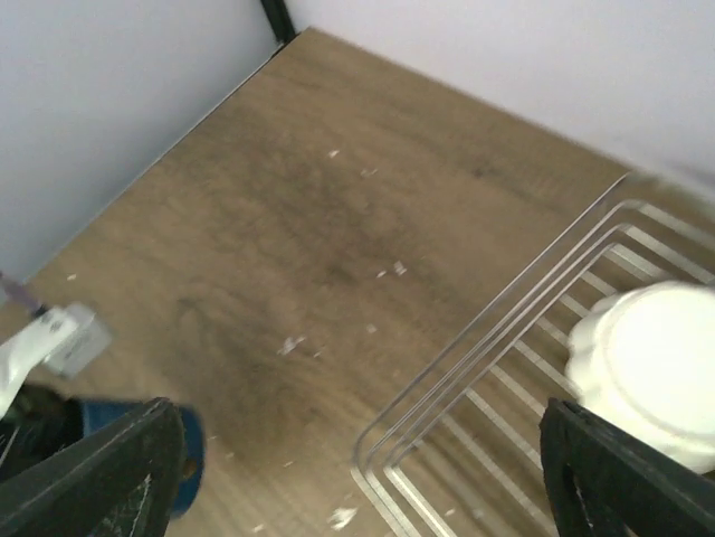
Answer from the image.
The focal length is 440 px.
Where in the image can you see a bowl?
(654, 369)
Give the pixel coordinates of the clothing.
Not visible
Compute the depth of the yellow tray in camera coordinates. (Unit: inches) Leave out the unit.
Yellow tray not found
